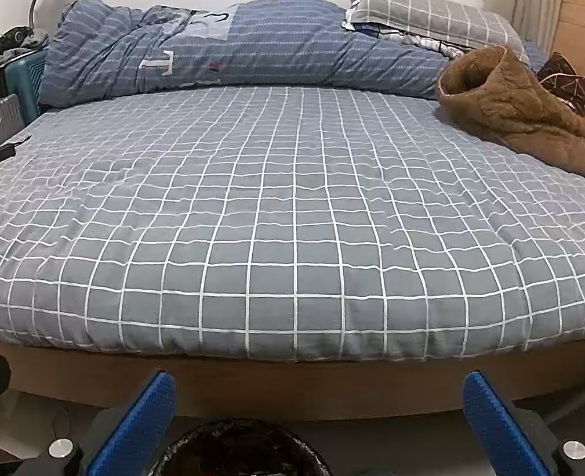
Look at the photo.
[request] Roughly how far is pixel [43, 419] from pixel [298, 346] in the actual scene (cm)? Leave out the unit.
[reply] 84.3
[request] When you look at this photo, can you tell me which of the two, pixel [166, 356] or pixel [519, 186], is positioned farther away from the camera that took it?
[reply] pixel [519, 186]
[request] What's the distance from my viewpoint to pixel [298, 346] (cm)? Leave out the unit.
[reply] 35.4
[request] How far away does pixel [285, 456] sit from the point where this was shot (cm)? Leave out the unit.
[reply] 49.2
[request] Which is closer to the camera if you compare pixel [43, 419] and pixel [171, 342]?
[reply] pixel [171, 342]
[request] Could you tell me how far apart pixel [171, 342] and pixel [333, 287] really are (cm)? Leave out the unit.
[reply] 18.3
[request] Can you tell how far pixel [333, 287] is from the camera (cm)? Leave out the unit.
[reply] 36.8
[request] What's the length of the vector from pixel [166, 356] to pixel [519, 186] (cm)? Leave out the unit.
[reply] 64.1
